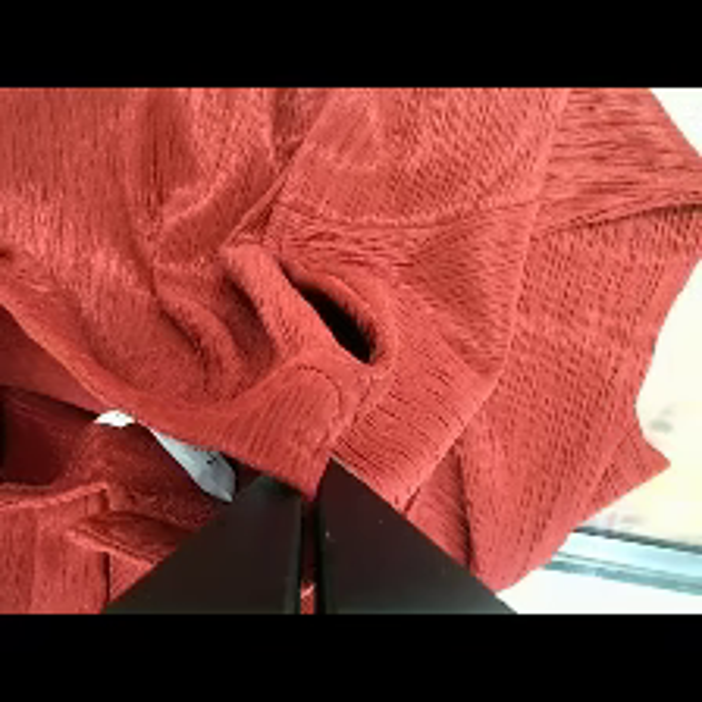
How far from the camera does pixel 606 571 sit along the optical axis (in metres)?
0.372

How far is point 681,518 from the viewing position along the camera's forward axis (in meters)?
0.357

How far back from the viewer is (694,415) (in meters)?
0.337

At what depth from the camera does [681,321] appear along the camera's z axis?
12.92 inches

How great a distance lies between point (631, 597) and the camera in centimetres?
37.2
